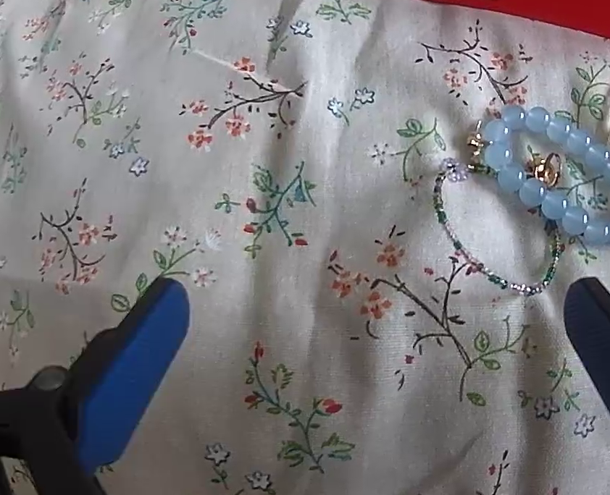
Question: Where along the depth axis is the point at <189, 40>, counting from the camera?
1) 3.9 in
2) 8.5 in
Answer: 2) 8.5 in

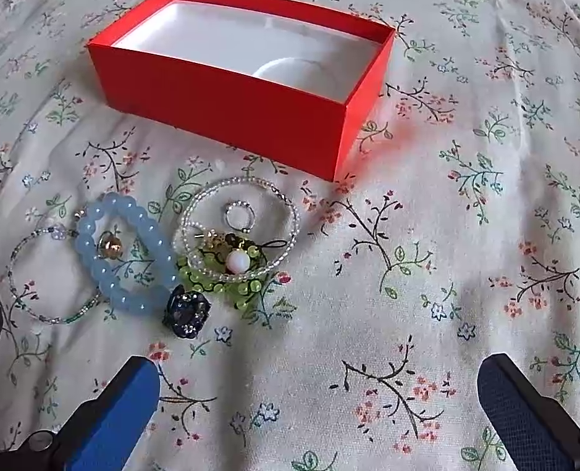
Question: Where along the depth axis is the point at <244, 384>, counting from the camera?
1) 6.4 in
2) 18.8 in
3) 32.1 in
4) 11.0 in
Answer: 1) 6.4 in

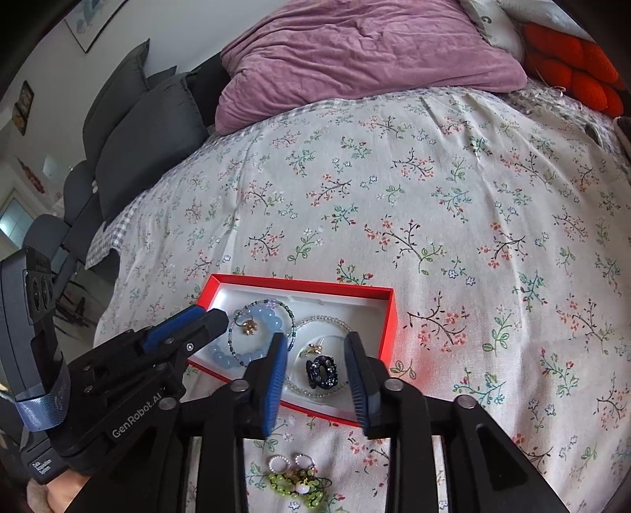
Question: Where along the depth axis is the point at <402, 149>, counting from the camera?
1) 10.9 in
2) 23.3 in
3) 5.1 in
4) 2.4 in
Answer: 1) 10.9 in

